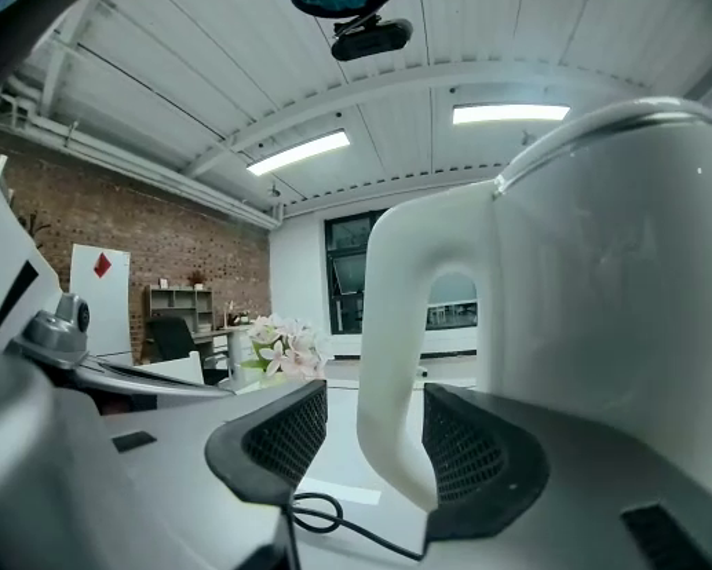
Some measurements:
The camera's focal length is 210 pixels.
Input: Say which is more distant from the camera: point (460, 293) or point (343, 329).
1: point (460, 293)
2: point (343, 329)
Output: 2
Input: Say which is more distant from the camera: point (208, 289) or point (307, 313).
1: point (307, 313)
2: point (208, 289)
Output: 1
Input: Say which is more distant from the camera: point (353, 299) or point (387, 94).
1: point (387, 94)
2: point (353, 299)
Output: 2
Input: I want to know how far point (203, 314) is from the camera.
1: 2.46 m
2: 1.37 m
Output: 1
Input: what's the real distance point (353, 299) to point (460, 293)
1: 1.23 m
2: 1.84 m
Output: 2
